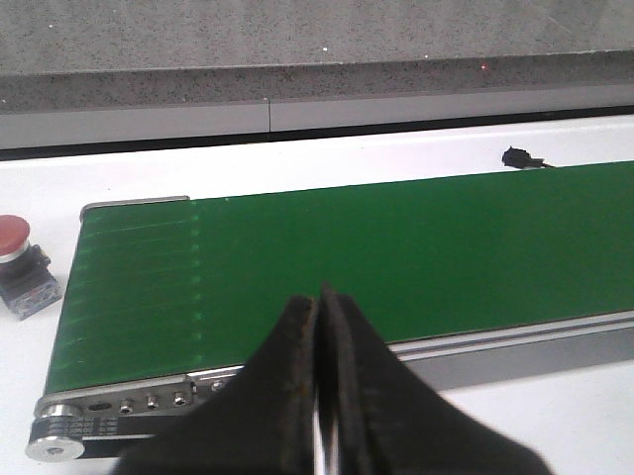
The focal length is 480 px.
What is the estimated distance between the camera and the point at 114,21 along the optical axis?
55.3 cm

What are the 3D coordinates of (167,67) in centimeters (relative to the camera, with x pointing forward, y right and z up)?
(48.1, -14.8, 14.6)

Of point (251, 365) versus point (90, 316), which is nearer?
point (251, 365)

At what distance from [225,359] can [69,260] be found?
216mm

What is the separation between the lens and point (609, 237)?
1.213 ft

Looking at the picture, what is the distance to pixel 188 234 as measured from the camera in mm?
356

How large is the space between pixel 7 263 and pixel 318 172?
29.5 centimetres

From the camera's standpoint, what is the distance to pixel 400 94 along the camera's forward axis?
55.2 cm

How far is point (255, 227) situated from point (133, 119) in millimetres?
242

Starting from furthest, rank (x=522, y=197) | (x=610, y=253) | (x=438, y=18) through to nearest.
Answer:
(x=438, y=18), (x=522, y=197), (x=610, y=253)

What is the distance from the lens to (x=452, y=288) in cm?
33.0

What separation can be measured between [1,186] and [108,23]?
0.212 metres

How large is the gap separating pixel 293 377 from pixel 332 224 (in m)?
0.293

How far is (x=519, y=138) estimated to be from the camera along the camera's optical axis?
23.20 inches

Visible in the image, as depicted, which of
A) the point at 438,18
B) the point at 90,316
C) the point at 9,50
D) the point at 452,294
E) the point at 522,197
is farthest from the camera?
the point at 438,18

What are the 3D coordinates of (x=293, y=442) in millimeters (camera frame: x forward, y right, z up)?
(61, -3, -29)

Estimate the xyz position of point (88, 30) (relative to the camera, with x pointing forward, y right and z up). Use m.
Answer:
(0.532, -0.249, 0.202)

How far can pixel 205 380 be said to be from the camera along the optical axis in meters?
0.277

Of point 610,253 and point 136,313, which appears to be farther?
point 610,253

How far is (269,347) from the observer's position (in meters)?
0.091

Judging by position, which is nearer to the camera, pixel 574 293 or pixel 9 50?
pixel 574 293

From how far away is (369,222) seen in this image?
374 mm

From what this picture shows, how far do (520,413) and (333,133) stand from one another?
1.166 ft
